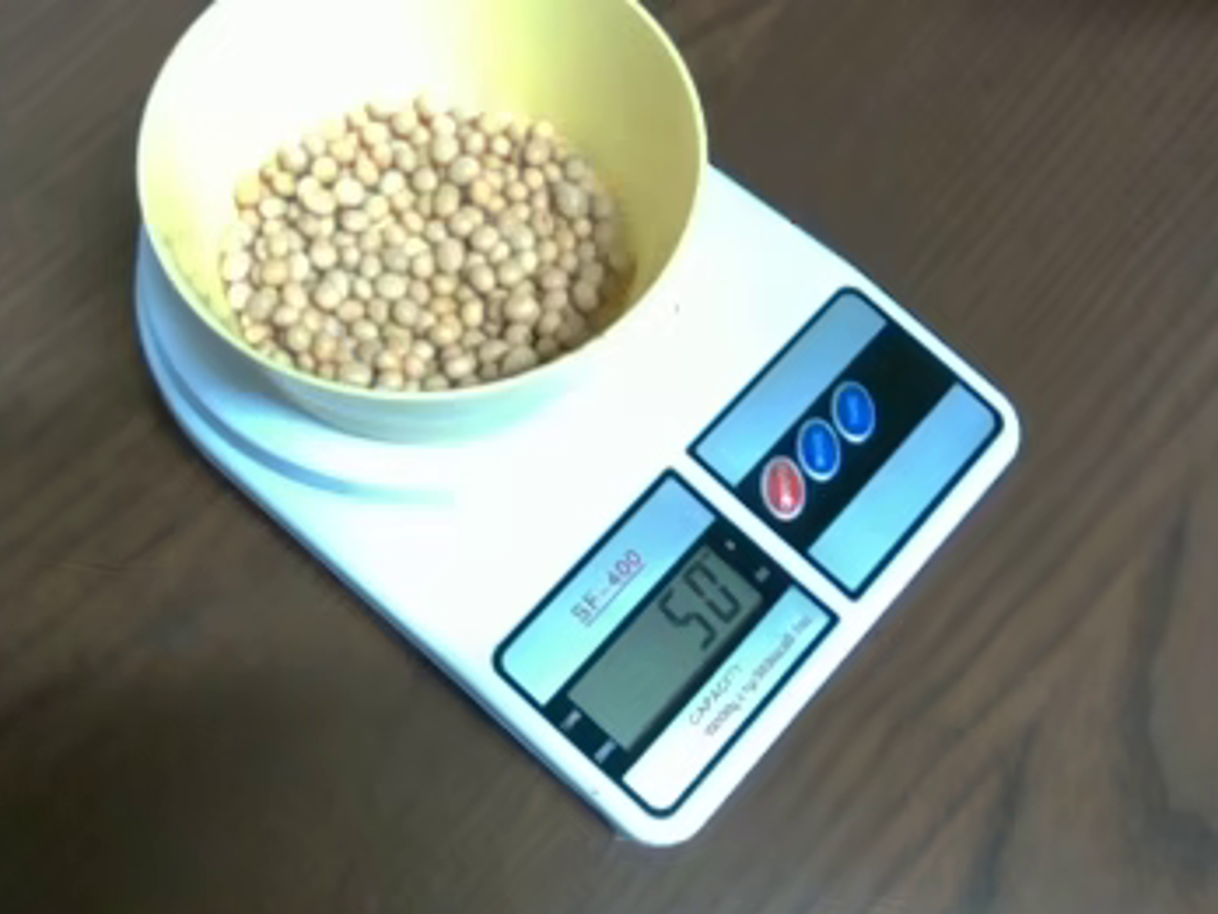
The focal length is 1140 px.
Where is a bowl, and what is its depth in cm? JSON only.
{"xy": [281, 64], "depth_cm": 26.4}
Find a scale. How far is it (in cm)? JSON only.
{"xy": [638, 558], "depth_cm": 27.2}
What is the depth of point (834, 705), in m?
0.280
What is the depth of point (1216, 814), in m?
0.272
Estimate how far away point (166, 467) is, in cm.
30.2
